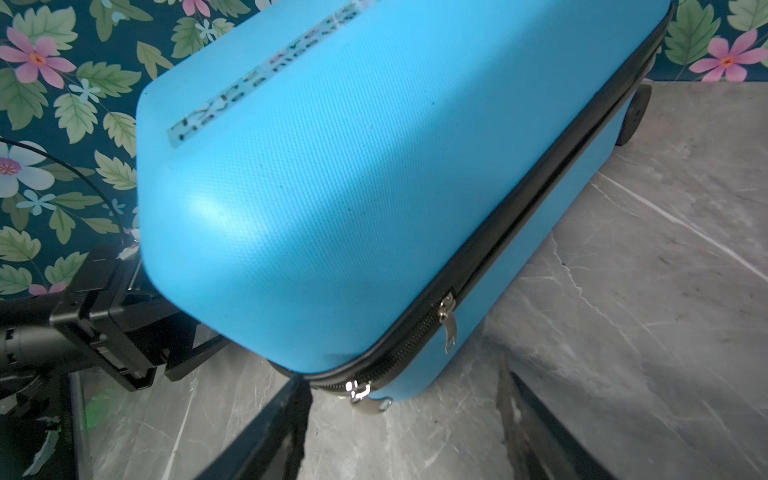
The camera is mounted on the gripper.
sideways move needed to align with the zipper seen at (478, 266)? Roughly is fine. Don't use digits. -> Right: two inches
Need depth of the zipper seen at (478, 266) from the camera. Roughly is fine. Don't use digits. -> Six inches
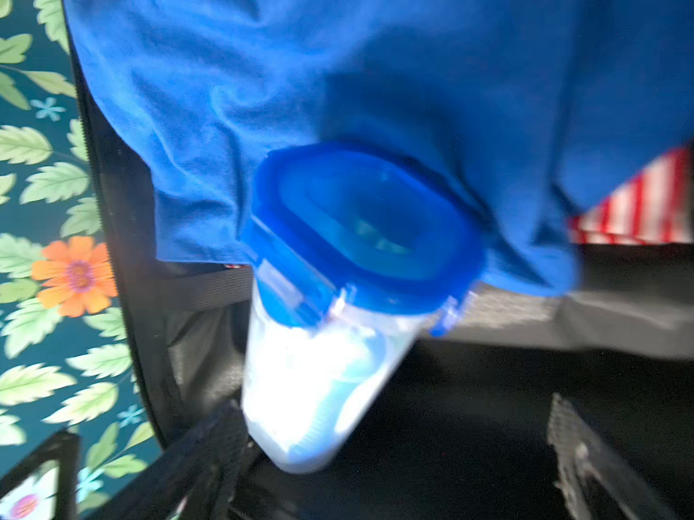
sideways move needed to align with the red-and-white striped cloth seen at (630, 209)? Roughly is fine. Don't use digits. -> Right: three inches
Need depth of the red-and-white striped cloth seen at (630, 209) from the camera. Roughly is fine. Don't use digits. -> Four inches
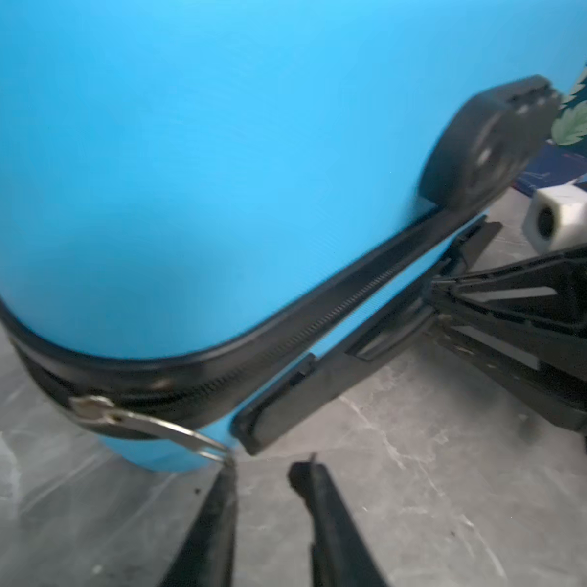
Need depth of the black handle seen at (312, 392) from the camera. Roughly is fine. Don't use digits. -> Six inches
